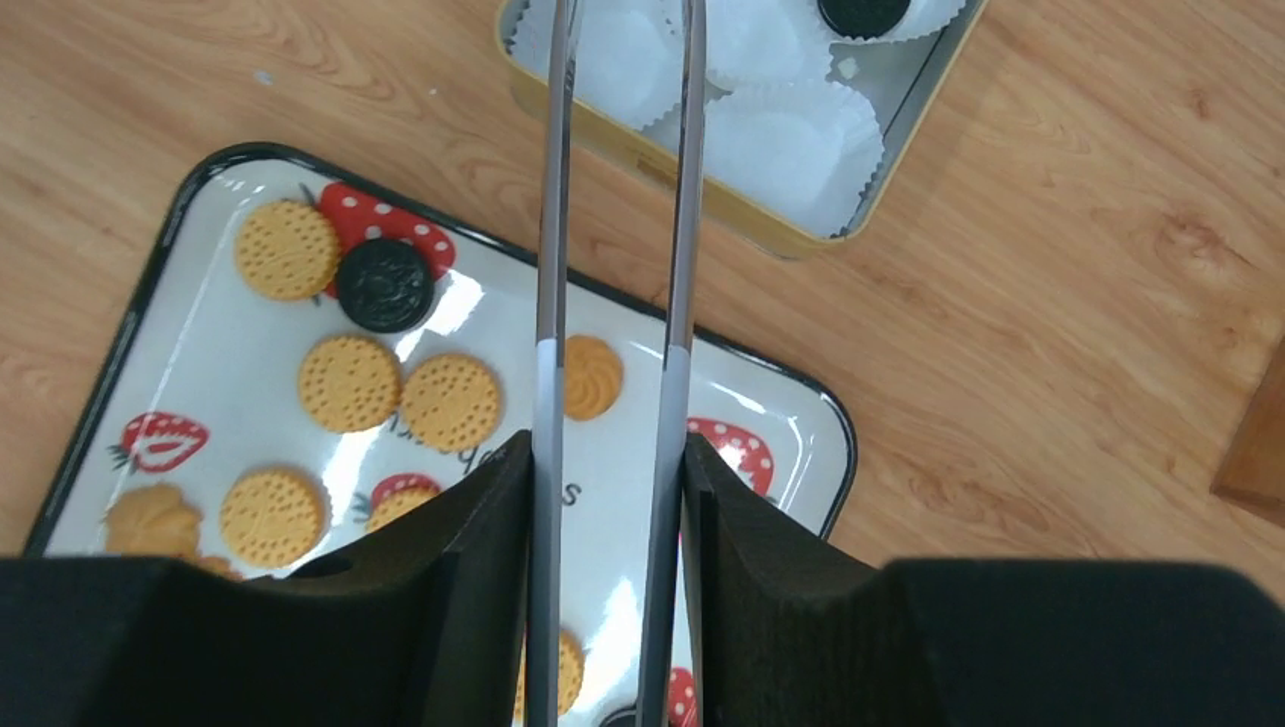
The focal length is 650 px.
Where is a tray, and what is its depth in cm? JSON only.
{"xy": [211, 344], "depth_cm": 31.8}
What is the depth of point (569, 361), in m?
0.324
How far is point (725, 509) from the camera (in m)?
0.094
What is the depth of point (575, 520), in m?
0.333
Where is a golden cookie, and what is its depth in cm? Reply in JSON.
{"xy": [287, 241], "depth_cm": 30.9}
